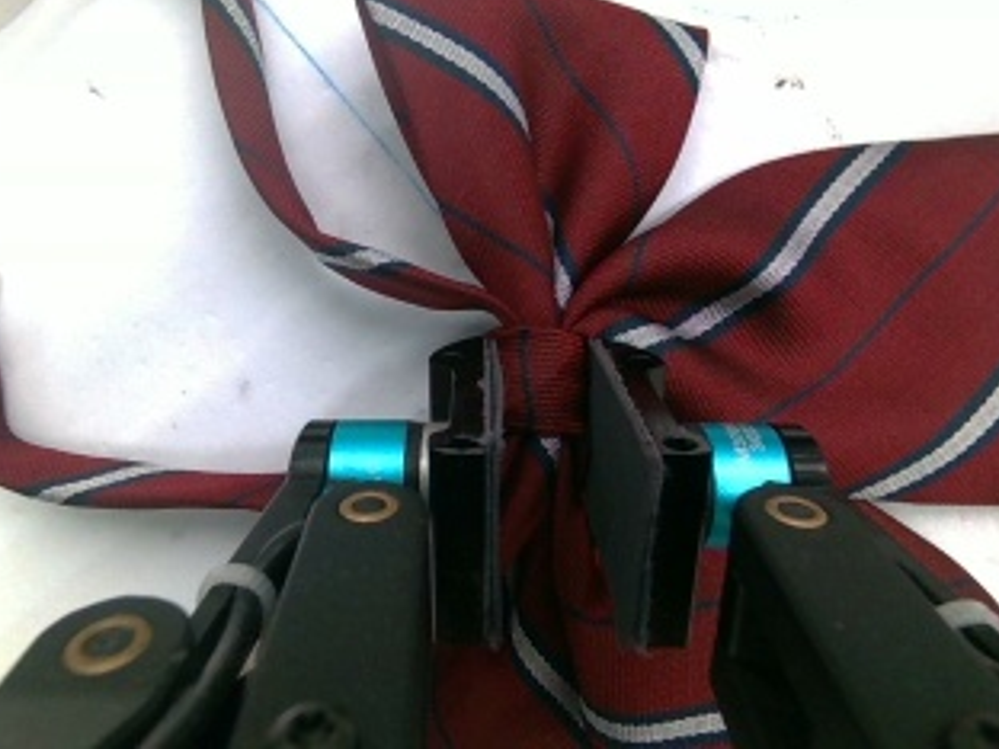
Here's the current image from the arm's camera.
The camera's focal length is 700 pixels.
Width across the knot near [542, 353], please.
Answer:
1 cm
